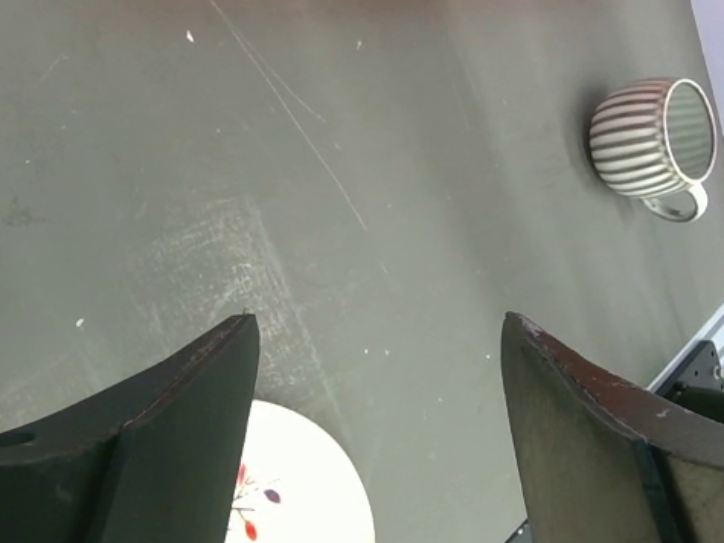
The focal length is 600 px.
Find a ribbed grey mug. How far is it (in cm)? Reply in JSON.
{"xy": [654, 130], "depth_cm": 46.6}
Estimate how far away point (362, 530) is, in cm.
35.5
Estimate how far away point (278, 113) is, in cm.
35.0
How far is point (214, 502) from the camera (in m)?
0.112
